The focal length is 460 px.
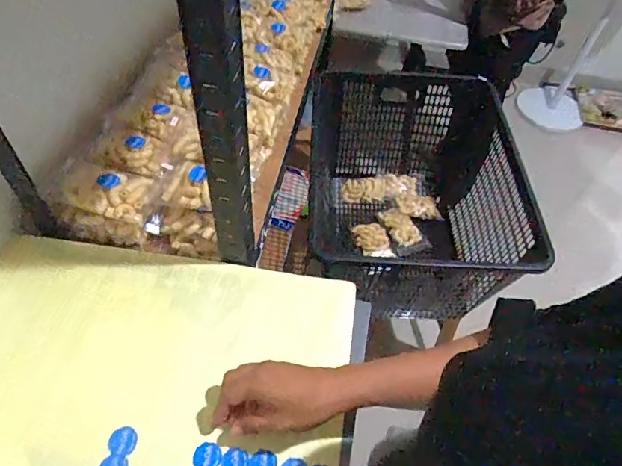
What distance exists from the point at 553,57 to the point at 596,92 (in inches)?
12.01

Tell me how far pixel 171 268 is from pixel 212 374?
147 mm

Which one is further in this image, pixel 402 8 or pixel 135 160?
pixel 402 8

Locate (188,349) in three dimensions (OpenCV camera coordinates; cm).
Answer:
(-15.4, 14.6, 57.4)

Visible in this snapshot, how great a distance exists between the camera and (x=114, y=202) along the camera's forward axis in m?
0.612

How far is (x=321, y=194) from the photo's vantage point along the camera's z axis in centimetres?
119.0

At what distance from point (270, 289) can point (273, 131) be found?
0.991ft

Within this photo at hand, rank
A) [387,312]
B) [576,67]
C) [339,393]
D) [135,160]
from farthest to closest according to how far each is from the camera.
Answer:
1. [576,67]
2. [387,312]
3. [135,160]
4. [339,393]

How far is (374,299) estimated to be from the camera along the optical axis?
1.061 meters

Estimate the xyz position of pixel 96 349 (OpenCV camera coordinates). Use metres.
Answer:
(-0.253, 0.138, 0.543)

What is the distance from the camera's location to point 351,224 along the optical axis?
113.2 cm

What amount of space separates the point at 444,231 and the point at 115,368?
0.831 metres

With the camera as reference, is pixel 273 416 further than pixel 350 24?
No

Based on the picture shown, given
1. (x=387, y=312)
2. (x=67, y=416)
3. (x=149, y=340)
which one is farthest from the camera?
(x=387, y=312)

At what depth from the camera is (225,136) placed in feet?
1.502

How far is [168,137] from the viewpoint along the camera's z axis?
27.83 inches

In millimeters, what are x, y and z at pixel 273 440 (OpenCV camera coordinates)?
(-39, 220, 486)

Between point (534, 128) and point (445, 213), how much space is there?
1149 millimetres

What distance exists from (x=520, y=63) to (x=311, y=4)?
0.701 meters

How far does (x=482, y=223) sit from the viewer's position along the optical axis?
101.1 centimetres

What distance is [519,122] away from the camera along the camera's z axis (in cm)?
202.8

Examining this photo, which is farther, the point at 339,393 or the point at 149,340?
the point at 149,340

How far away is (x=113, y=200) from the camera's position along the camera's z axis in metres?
0.612
